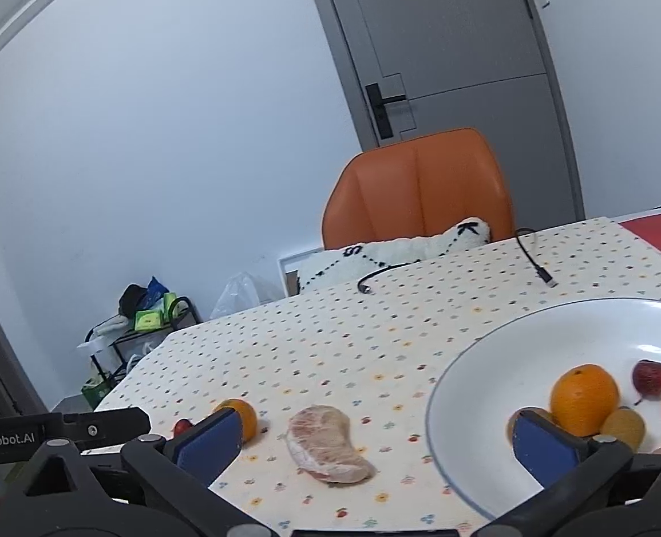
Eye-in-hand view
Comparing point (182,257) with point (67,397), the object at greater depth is point (67,397).
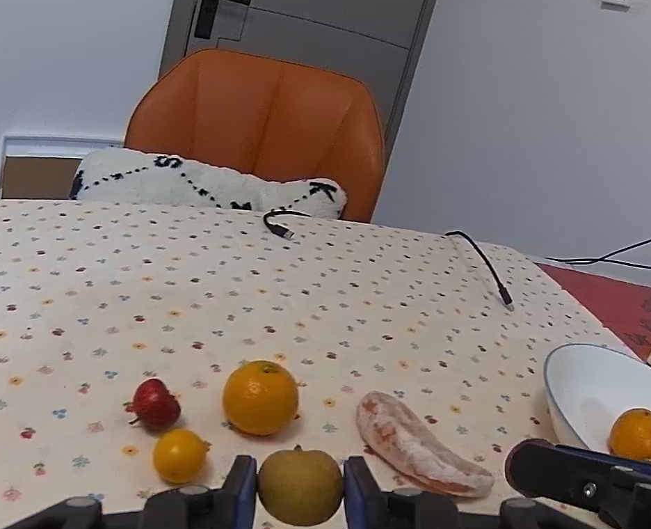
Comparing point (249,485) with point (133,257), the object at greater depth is point (133,257).
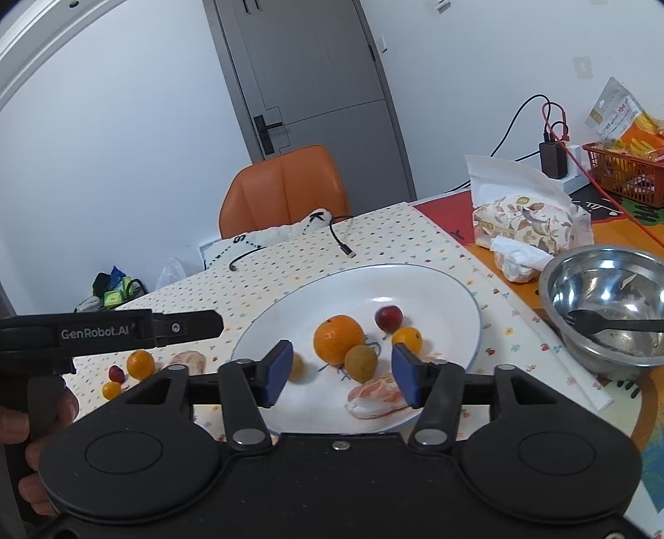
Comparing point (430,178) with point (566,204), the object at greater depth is point (430,178).
